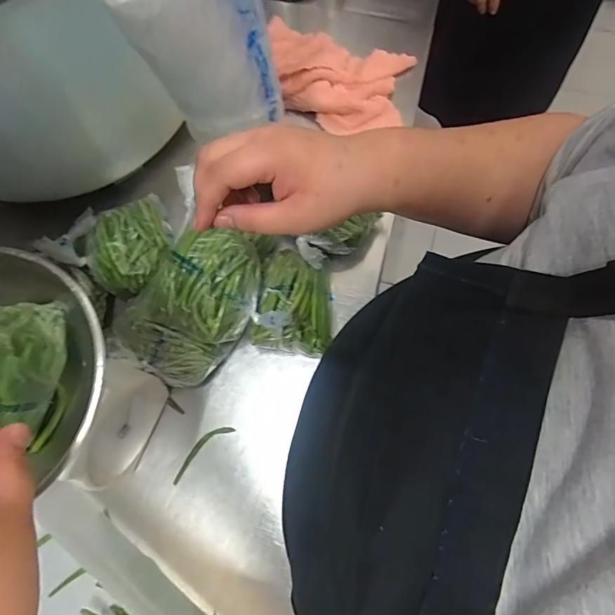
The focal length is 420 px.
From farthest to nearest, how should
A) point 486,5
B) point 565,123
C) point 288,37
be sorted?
1. point 486,5
2. point 288,37
3. point 565,123

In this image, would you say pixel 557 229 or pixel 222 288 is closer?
pixel 557 229

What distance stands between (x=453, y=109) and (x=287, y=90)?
0.825m

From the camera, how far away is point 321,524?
28.4 centimetres

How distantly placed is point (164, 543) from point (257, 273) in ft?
0.988

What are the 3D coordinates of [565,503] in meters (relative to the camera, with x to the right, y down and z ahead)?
(0.096, 0.073, 0.157)

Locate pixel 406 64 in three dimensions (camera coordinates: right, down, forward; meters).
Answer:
(0.132, -0.324, 0.561)

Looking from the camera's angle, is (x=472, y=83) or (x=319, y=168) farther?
(x=472, y=83)

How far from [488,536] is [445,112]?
48.84 inches

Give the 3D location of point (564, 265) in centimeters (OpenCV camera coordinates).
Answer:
(11.4, -1.9, 18.7)

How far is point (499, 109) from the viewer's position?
1.189 metres

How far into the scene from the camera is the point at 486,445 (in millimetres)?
182

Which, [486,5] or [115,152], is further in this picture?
[486,5]

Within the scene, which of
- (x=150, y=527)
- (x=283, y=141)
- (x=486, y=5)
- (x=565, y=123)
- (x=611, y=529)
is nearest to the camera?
(x=611, y=529)

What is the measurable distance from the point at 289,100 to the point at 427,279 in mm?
401

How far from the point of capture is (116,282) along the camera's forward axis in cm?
45.4

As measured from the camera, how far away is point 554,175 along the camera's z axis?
1.013 feet

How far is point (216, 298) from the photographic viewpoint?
0.404 m

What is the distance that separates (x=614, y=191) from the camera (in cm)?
18.3

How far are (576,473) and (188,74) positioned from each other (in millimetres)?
326

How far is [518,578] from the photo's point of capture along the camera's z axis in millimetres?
166

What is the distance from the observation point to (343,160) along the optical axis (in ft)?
0.914

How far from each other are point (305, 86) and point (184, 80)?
0.276 meters
